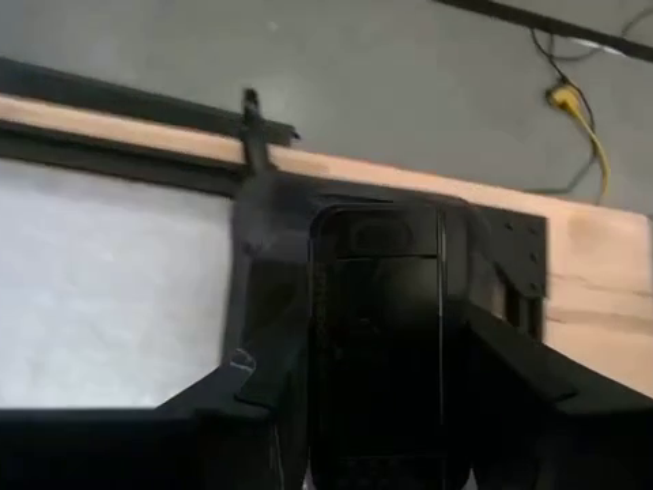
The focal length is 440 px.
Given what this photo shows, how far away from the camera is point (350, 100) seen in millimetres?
1381

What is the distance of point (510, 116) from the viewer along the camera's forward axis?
4.814 ft

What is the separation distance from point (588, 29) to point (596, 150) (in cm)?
50.7

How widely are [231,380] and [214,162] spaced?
25.2cm

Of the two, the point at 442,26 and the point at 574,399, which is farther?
the point at 442,26

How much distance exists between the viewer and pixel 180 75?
4.291 ft

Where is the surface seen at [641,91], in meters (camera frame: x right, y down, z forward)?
(1.187, -0.577, 1.595)

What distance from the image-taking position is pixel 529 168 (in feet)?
4.71

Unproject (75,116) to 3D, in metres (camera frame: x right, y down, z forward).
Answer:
(-0.164, -0.084, 0.296)

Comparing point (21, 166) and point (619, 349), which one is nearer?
point (21, 166)

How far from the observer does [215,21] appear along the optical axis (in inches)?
53.50

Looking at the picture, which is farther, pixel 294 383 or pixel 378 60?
pixel 378 60

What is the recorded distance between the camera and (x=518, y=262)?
31.0 centimetres

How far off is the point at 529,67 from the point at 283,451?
1.76 metres

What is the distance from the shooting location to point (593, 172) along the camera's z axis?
1.48 meters

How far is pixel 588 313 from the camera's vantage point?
0.33 meters

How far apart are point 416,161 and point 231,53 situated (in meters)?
0.65

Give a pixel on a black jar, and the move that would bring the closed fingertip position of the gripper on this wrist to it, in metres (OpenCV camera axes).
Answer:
[374,327], offset (-0.007, -0.002, -0.025)
